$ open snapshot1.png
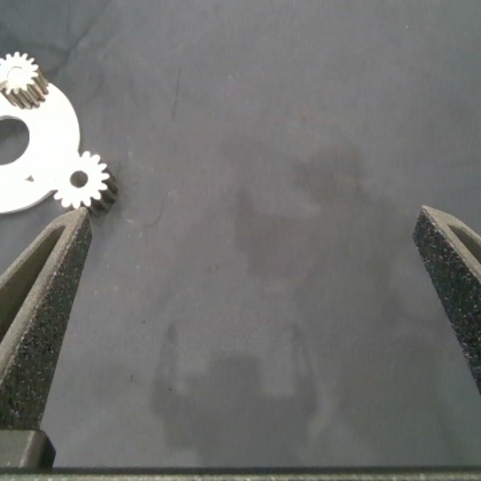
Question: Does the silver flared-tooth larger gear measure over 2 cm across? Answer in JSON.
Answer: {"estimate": true}

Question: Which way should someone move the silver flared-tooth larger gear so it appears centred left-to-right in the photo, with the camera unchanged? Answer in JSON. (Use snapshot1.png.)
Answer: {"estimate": "right"}

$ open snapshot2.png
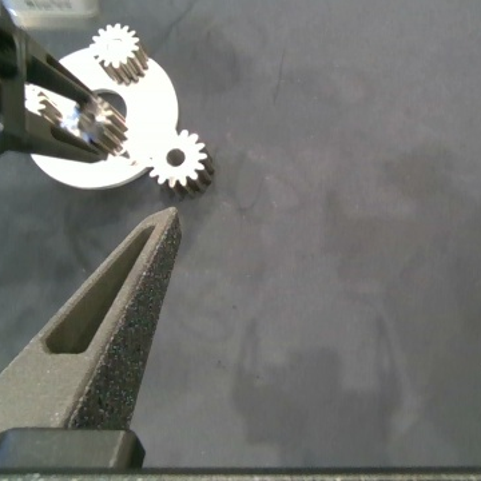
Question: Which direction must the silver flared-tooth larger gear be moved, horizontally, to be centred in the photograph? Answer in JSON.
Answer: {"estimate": "right"}

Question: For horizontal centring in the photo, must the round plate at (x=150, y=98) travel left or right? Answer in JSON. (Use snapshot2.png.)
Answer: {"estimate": "right"}

